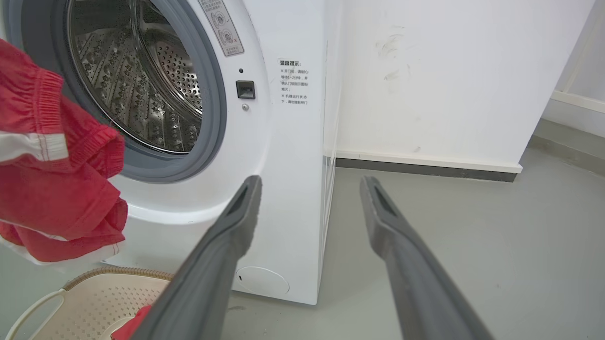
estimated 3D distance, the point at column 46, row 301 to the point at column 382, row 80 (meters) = 0.972
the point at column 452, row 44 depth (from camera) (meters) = 0.721
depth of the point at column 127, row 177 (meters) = 0.442
